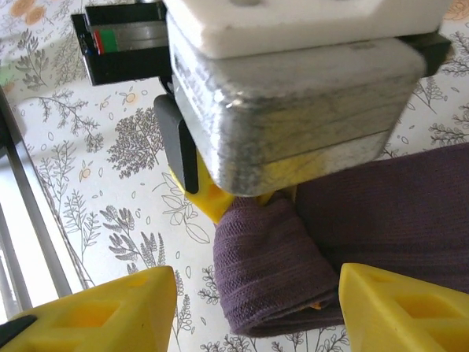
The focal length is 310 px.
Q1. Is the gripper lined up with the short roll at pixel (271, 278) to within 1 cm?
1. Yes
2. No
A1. 2

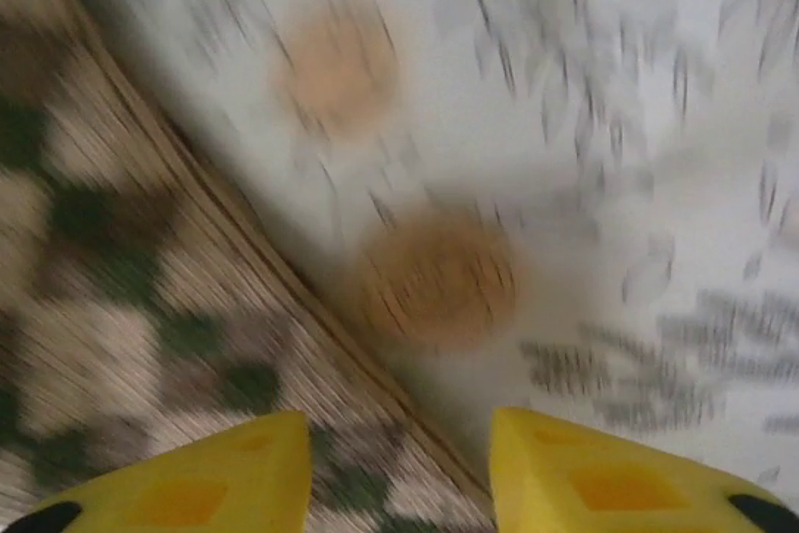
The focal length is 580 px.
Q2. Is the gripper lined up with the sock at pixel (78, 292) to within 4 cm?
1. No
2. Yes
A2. 1

